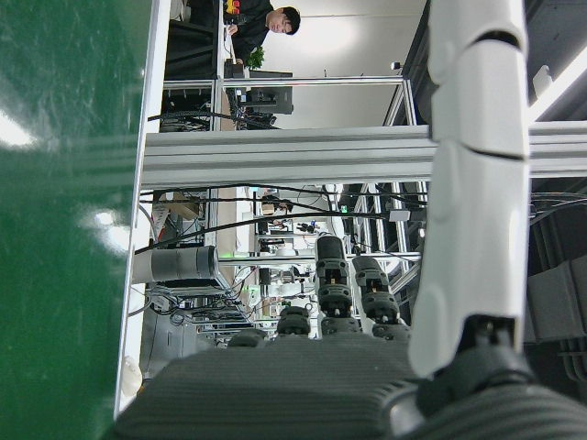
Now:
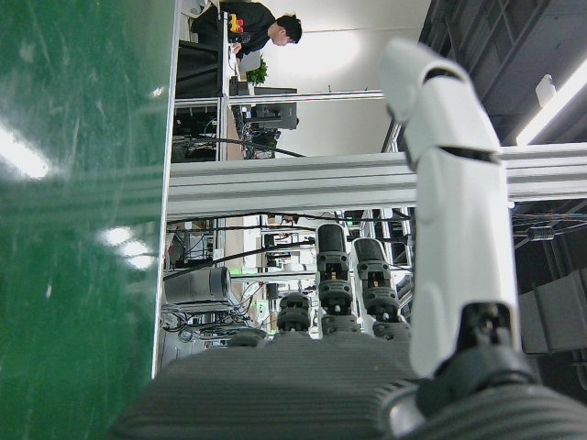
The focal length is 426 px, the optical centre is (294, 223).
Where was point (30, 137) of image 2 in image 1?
out of view
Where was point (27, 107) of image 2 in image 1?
out of view
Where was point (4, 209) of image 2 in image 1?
out of view
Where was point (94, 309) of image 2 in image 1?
[53, 257]
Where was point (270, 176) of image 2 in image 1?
[253, 148]
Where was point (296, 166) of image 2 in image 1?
[280, 138]
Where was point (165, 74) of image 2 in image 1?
[142, 34]
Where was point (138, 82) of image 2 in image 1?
[108, 35]
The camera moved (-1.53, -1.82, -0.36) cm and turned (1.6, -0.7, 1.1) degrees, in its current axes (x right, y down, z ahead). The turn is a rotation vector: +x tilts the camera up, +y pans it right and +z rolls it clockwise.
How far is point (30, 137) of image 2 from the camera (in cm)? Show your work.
In image 1: out of view, so can't triangulate
Depth by eye ~ 16.1 cm
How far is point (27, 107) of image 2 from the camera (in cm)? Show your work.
In image 1: out of view, so can't triangulate
Depth by eye ~ 16.0 cm
